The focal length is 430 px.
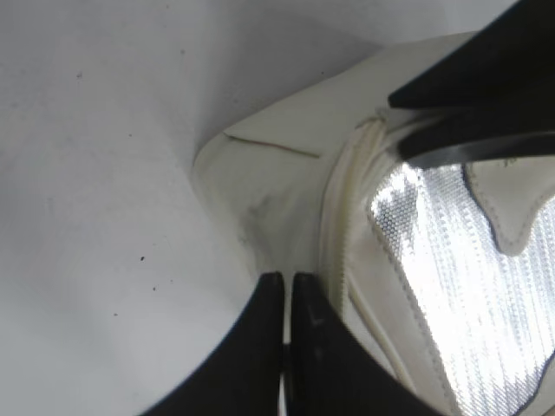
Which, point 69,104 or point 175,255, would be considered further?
point 175,255

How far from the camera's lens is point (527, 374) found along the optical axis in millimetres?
162

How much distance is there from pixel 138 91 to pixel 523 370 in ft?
0.688

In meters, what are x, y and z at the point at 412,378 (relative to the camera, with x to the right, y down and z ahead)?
(0.041, 0.057, 0.132)

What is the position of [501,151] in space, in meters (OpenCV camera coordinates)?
(0.057, -0.011, 0.110)

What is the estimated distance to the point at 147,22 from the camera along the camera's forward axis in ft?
0.712

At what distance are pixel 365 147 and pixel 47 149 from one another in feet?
0.523

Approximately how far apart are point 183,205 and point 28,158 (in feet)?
0.253

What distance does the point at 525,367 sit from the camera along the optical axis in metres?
0.161

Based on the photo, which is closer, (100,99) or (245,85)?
(100,99)

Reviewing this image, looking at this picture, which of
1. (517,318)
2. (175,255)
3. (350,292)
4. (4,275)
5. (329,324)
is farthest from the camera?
(175,255)

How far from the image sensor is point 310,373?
76 millimetres

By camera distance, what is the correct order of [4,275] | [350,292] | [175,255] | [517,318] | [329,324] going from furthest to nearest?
1. [175,255]
2. [4,275]
3. [517,318]
4. [350,292]
5. [329,324]

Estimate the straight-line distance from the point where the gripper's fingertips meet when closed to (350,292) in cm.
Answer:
1.9

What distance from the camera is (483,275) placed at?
0.479 feet

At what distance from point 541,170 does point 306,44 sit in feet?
0.505

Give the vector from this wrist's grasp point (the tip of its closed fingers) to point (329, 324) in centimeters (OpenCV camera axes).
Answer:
(0.8, -0.8, -2.9)

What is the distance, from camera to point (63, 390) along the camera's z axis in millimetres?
221

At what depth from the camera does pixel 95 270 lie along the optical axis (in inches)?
8.70

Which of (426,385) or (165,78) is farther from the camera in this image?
(165,78)

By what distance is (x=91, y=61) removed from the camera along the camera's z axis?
0.208 metres

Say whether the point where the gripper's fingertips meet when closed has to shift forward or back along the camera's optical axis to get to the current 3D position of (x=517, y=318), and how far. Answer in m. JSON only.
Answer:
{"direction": "forward", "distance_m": 0.036}

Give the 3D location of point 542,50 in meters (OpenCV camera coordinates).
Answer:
(0.056, -0.030, 0.091)

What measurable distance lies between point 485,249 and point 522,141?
2.10 inches

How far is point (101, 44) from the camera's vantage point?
0.686 ft

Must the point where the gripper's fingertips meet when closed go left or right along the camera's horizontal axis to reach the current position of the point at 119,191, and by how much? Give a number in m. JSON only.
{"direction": "left", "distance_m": 0.084}

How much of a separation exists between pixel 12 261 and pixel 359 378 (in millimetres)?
192
